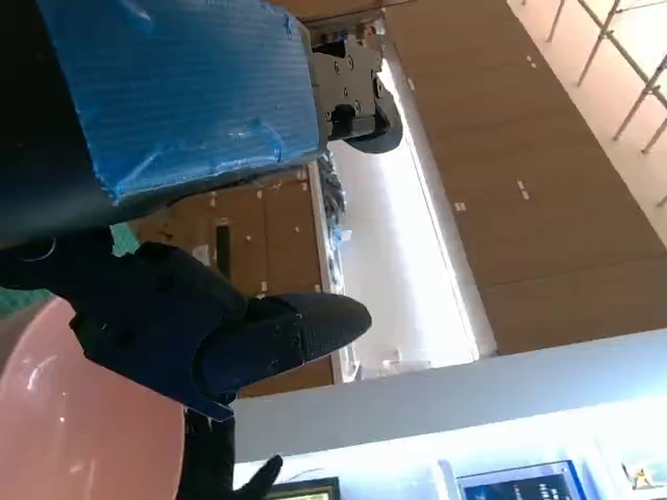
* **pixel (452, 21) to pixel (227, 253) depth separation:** 70 cm.
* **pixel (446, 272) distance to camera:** 208 cm.
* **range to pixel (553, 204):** 192 cm.
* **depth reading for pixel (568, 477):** 95 cm.
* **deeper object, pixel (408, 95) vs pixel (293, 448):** Pixel (408, 95).
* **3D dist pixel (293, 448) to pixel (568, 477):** 66 cm.
